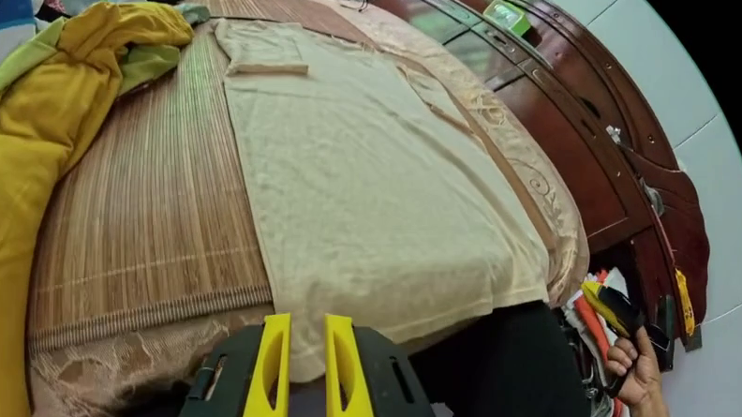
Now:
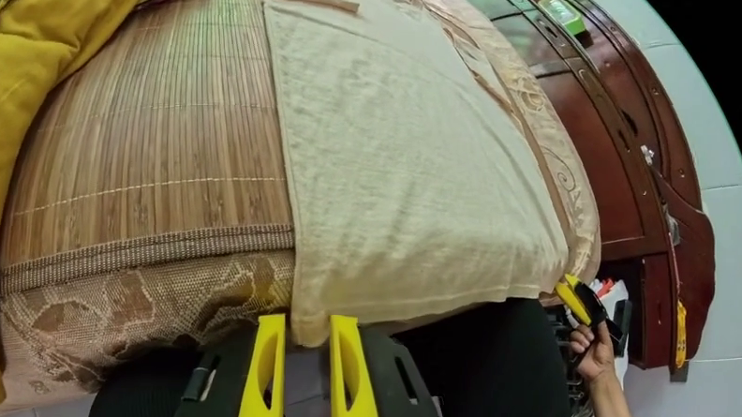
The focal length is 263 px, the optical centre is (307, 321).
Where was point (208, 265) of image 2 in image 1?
[191, 325]
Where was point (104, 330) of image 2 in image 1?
[114, 380]
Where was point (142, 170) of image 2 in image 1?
[135, 254]
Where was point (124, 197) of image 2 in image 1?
[123, 276]
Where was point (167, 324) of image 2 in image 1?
[163, 373]
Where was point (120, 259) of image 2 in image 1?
[124, 324]
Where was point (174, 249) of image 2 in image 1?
[164, 315]
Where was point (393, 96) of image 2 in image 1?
[343, 150]
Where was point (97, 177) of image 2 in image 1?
[101, 261]
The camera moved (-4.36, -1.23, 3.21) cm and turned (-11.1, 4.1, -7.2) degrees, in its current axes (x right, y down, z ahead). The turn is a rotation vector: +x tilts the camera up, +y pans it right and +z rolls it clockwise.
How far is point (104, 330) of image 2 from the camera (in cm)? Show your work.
Same point in image 1: (114, 380)
Lens distortion: too large to triangulate
Estimated depth ≈ 15.3 cm
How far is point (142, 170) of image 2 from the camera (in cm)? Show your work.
Same point in image 1: (135, 254)
Lens distortion: too large to triangulate
Estimated depth ≈ 15.1 cm
